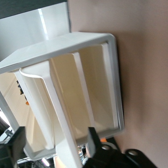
approach-axis distance from the gripper tips to the drawer at (56, 102): 79 millimeters.
vertical error from the gripper's centerline to the drawer at (56, 102), wrist view: Up by 26 millimeters.
